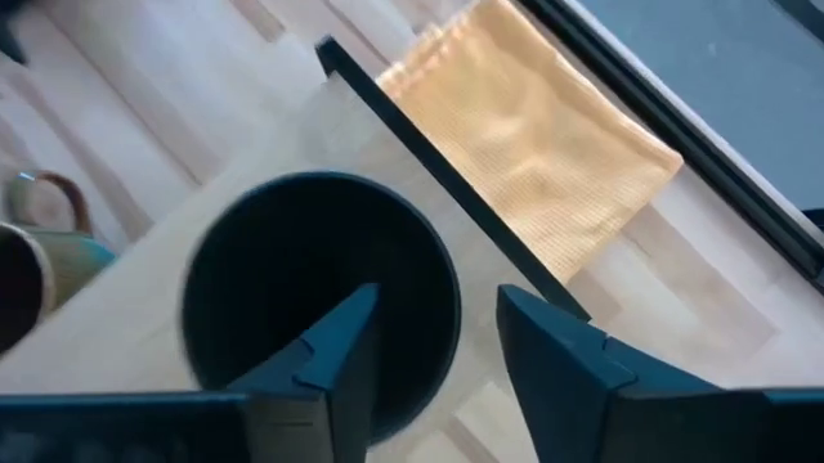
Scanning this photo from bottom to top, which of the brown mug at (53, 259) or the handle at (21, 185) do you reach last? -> the handle
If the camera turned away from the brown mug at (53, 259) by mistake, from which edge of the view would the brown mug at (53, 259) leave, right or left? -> left
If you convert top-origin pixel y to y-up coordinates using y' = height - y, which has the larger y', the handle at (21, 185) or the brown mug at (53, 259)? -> the handle
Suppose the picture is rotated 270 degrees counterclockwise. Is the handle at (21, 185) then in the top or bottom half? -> top
